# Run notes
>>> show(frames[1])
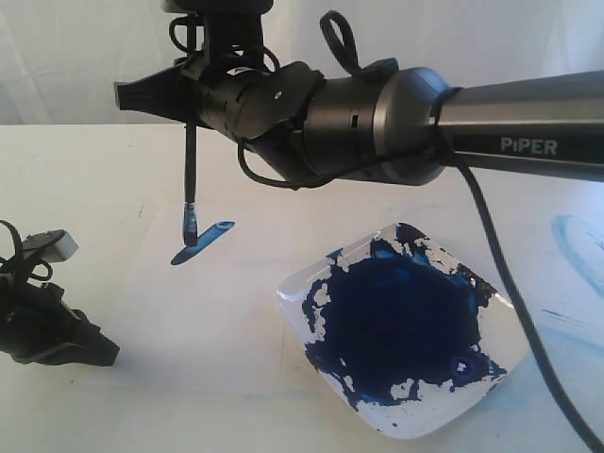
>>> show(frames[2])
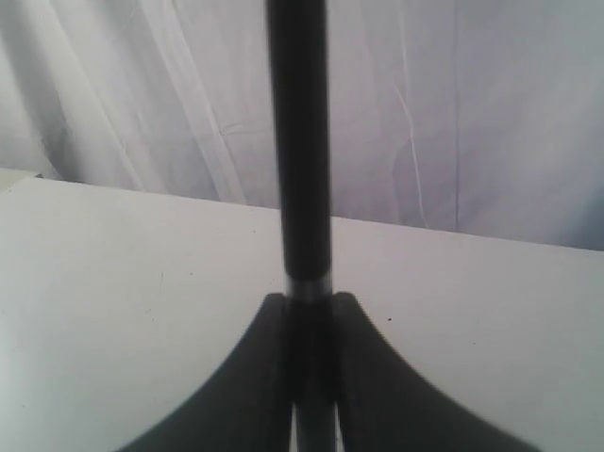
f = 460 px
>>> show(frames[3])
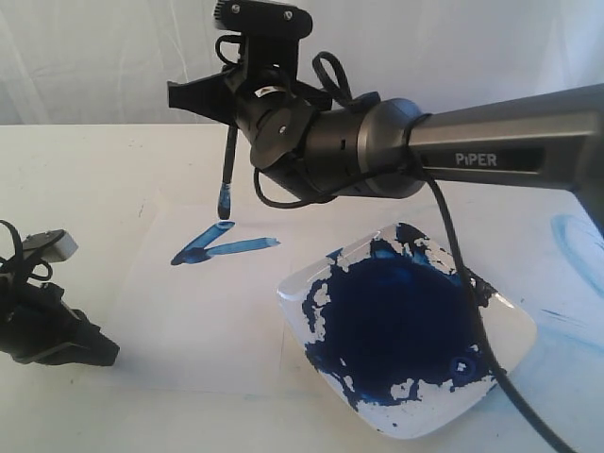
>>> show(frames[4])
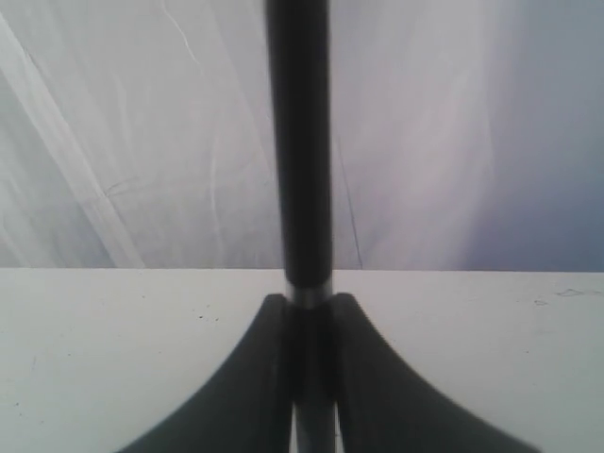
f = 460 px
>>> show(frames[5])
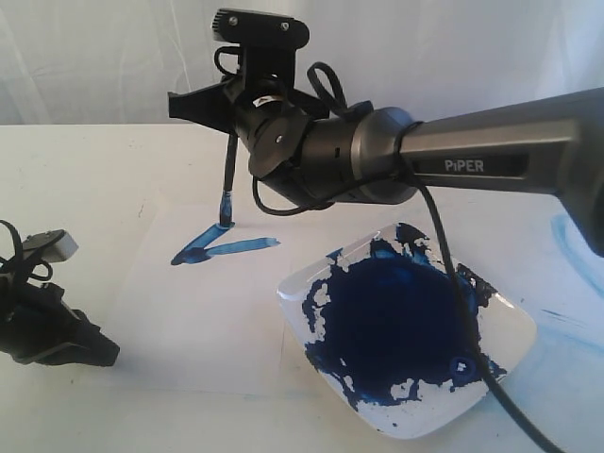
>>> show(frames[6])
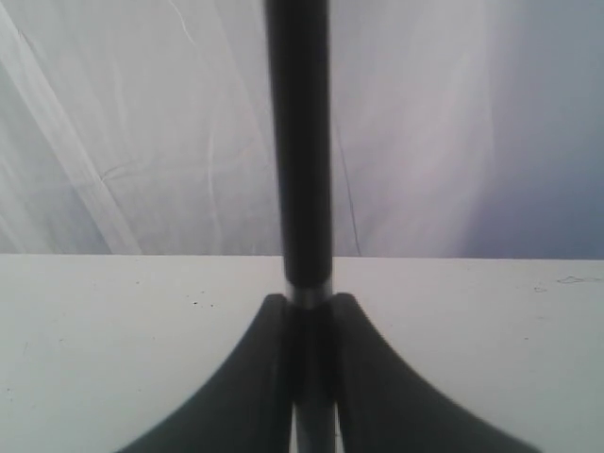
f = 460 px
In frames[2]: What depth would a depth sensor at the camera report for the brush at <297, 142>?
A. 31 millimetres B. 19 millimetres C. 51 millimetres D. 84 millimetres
D.

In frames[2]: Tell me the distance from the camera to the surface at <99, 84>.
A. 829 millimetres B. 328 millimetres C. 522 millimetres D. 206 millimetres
A.

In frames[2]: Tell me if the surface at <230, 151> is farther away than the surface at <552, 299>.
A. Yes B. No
A.

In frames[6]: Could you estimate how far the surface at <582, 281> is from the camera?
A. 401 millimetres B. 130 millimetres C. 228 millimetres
A.

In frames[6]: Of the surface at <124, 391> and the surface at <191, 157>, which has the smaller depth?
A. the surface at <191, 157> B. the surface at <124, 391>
B.

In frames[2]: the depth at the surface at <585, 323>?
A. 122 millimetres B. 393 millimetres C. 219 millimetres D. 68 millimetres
B.

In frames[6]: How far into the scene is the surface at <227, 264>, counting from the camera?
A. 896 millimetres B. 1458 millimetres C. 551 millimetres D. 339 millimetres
C.

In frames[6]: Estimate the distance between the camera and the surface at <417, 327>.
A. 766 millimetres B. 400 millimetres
B.

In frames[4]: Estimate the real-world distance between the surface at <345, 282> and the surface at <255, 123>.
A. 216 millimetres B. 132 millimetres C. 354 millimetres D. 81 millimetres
A.

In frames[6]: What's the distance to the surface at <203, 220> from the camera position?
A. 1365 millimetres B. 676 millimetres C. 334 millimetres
B.

